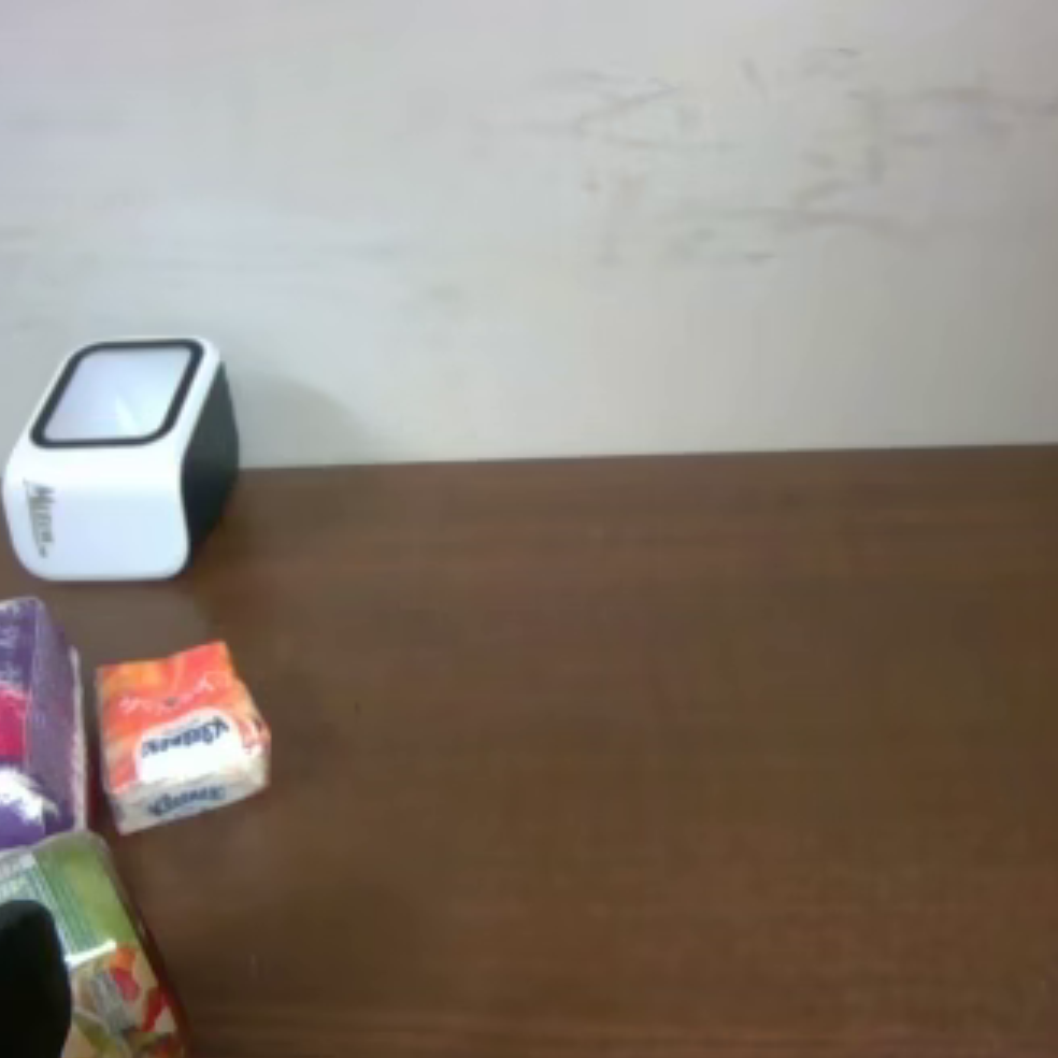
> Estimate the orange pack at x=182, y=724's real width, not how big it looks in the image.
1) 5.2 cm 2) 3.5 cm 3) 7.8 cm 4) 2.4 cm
1)
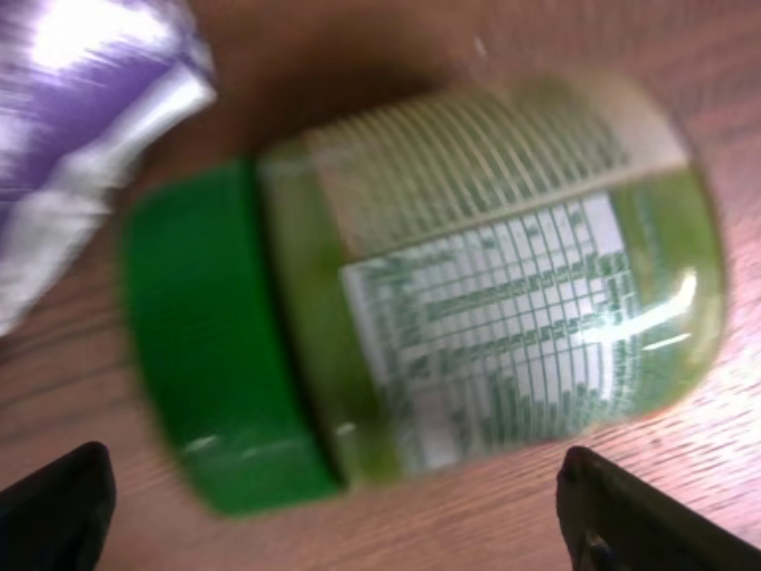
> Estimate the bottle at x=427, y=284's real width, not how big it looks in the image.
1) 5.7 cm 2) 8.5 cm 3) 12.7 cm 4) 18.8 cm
1)
